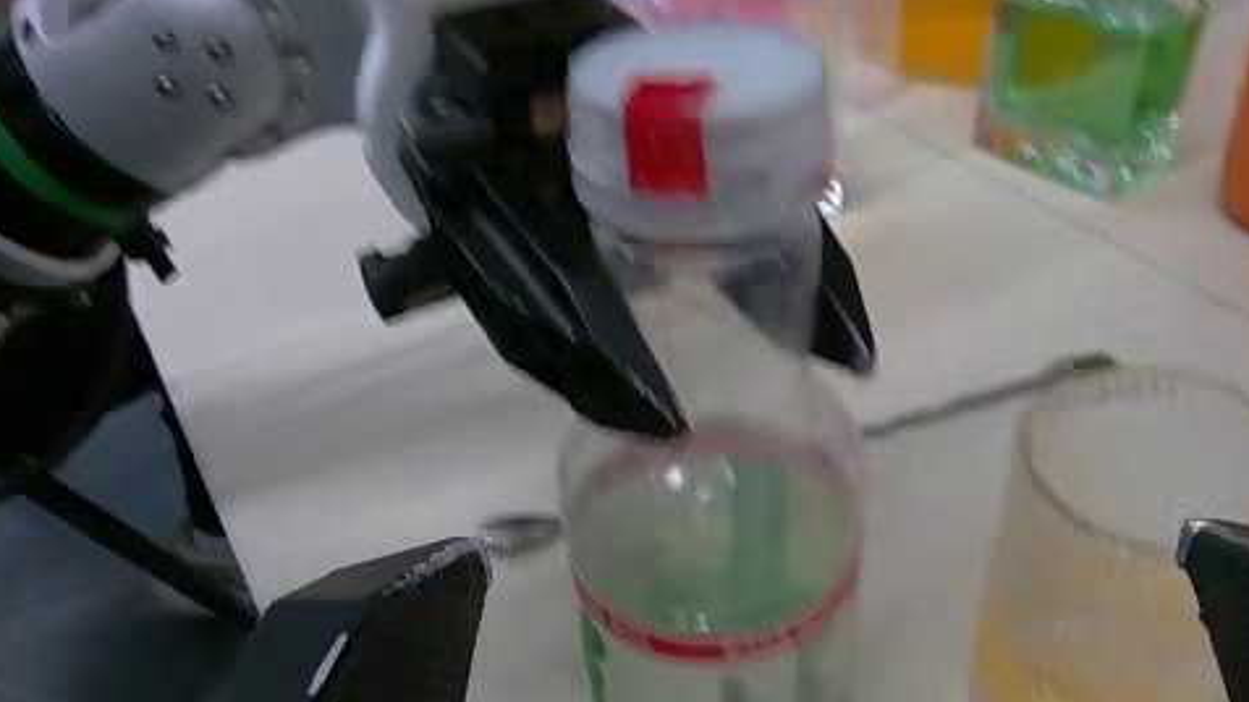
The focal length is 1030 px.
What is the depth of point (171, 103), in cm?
24.8
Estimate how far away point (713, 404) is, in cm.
16.5
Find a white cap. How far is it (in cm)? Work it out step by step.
Location: (700, 121)
Opposite edges: (569, 133), (828, 133)
Size in the image = 828 − 569 = 259 px
Real size ≈ 3.5 cm
Distance from the camera = focal length × real size / size in the image = 1030 × 3.5 / 259 = 13.9 cm
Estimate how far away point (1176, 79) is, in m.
0.497
